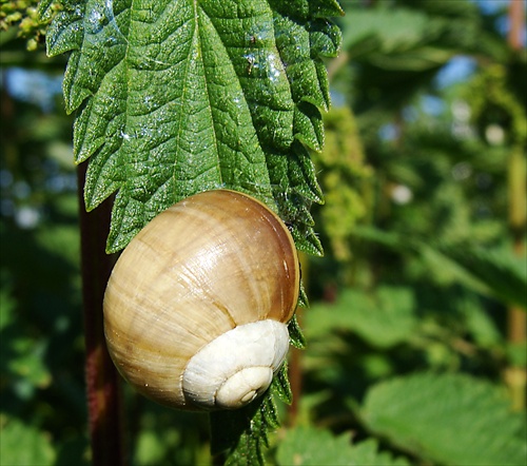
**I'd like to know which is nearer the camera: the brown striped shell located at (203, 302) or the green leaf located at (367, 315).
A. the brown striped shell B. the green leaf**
A.

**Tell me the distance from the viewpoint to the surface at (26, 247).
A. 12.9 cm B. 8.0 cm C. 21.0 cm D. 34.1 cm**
D.

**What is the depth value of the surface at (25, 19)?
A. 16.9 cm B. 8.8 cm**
A.

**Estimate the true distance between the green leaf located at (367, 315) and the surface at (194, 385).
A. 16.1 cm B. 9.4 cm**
A.

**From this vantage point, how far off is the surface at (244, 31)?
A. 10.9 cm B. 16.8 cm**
B.

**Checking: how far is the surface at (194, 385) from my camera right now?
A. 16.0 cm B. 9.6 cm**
A.

